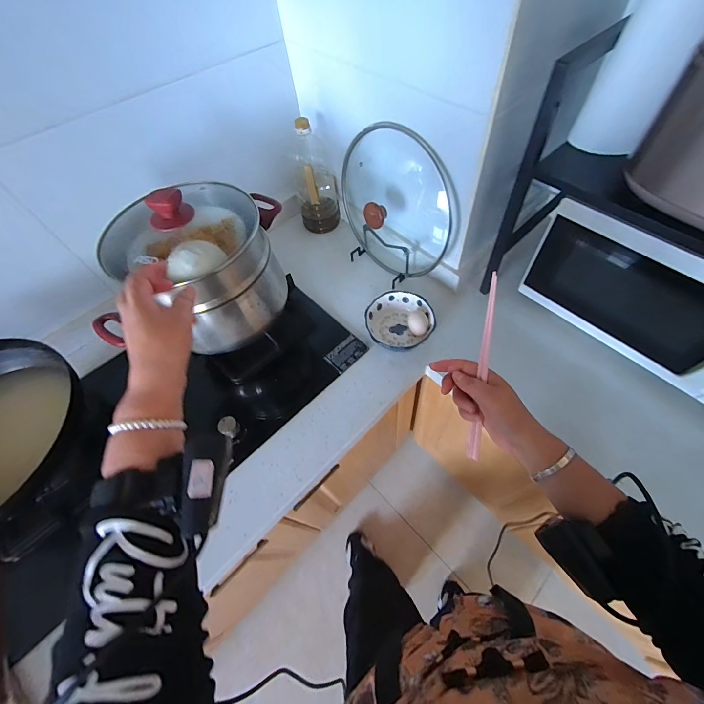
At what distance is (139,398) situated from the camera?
0.293 metres

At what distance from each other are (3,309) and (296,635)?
1.219 m

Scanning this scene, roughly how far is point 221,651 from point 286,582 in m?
0.256

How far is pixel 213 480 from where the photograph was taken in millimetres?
274

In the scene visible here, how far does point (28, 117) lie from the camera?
617 mm

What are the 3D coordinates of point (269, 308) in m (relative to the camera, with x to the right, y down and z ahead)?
(-0.160, -0.090, 0.689)

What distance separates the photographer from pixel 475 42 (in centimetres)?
44.6

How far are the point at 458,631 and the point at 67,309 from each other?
0.989 meters

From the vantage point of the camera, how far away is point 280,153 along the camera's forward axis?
0.881 metres

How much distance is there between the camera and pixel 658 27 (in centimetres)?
39.4

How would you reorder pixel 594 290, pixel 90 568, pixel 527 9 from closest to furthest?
1. pixel 90 568
2. pixel 594 290
3. pixel 527 9

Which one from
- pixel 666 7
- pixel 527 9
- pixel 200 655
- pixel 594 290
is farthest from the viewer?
pixel 527 9

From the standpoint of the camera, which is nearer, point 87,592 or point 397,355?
point 87,592

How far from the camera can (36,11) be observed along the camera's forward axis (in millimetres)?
580

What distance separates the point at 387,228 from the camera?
0.836 m

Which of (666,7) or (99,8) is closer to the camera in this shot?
(666,7)

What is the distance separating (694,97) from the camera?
0.337 meters

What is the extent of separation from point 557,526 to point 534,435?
0.088 meters

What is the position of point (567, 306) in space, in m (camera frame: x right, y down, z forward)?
(0.449, -0.098, 0.675)

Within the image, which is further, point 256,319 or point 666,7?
point 256,319

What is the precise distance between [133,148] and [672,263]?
104.5 cm

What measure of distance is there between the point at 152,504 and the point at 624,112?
2.443ft

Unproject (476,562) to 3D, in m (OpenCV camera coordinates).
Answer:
(0.489, 0.808, 1.350)
